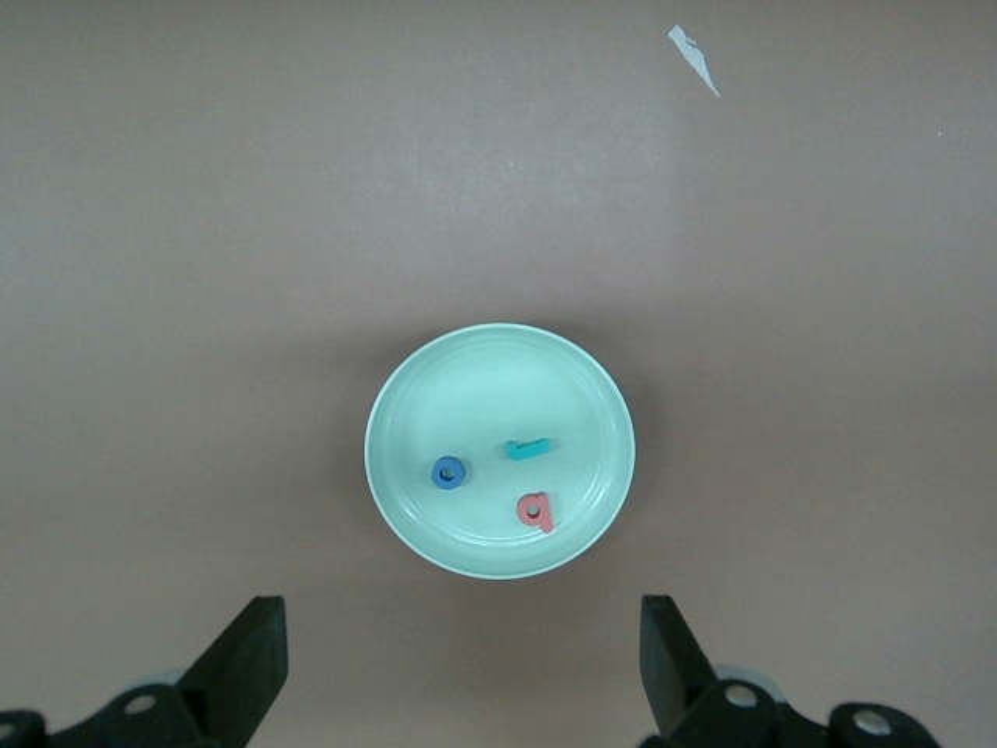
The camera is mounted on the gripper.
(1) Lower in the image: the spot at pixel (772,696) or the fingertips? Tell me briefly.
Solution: The spot at pixel (772,696) is lower in the image.
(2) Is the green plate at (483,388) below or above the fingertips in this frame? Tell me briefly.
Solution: In the frame, the green plate at (483,388) is above the fingertips.
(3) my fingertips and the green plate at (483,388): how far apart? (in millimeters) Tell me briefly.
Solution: Close to 294 mm.
